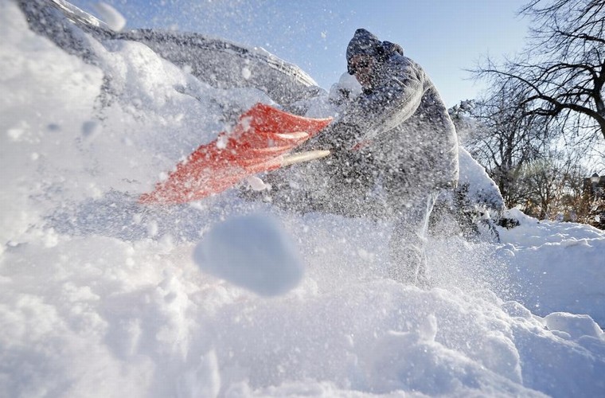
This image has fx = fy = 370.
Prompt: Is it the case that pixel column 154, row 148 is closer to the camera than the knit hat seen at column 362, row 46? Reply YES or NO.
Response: YES

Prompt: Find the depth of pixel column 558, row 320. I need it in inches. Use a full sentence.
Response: Along the camera's viewing axis, pixel column 558, row 320 is 48.4 in out.

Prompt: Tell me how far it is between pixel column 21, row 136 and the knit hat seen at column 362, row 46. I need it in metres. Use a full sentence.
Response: Between pixel column 21, row 136 and the knit hat seen at column 362, row 46, the distance is 1.410 m.

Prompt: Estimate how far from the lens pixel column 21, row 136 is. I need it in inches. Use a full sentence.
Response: The camera is separated from pixel column 21, row 136 by 38.8 in.

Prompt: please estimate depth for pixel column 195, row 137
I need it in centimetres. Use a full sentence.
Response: Pixel column 195, row 137 is at a depth of 154.4 cm.

